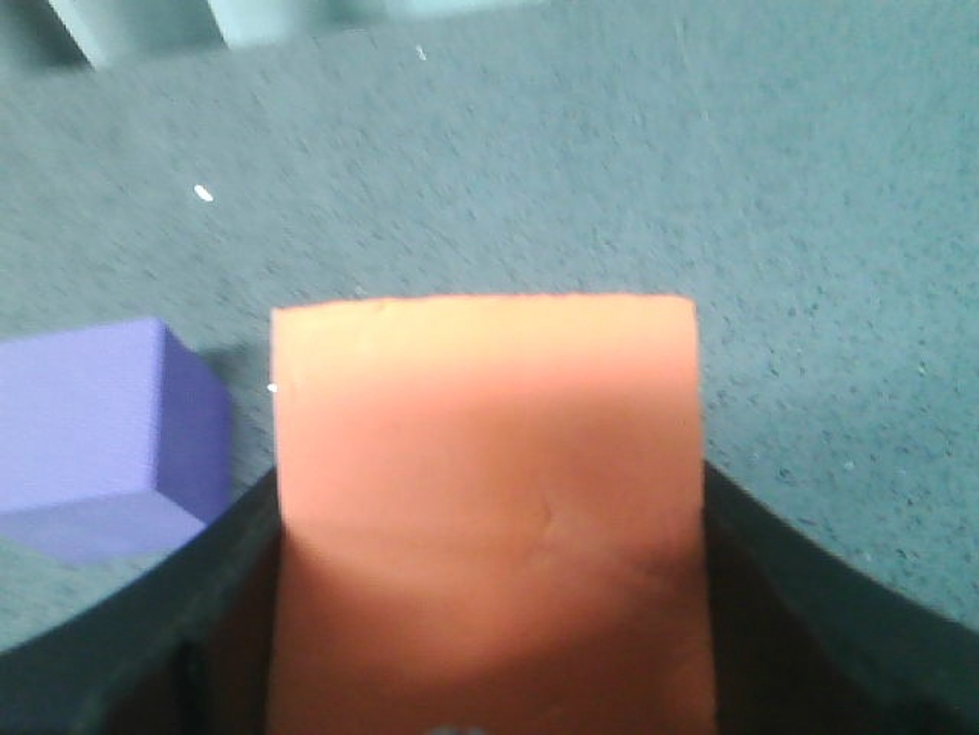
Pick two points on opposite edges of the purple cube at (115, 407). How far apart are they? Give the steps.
True size ≈ 8.4 cm
Edge pixels: (115, 323), (115, 556)
Size in pixels = 556 - 323 = 233 px
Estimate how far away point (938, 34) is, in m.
0.37
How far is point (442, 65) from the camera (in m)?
0.39
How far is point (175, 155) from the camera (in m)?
0.38
